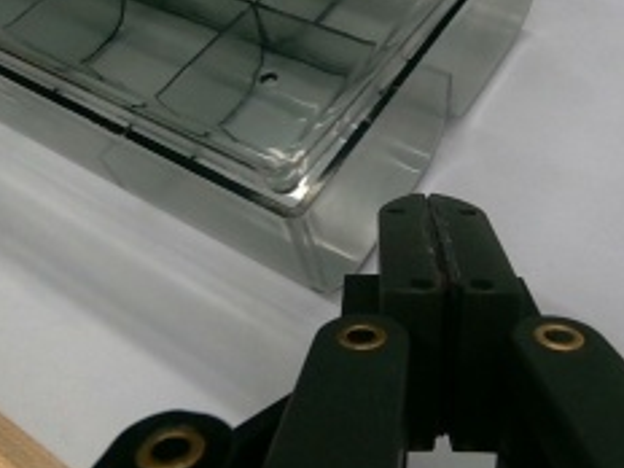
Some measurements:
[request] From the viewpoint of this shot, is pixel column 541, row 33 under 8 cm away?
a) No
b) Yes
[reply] a
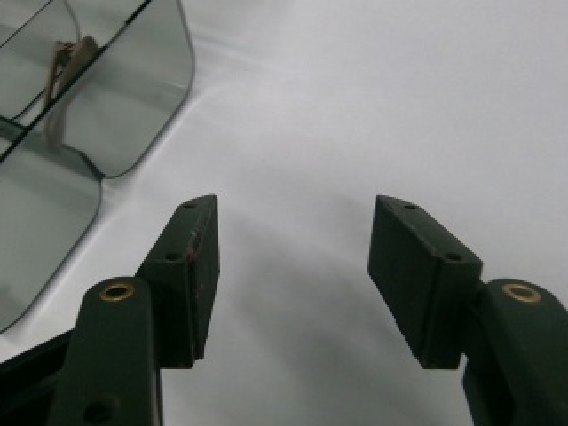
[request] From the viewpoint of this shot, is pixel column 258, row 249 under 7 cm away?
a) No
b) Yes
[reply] a
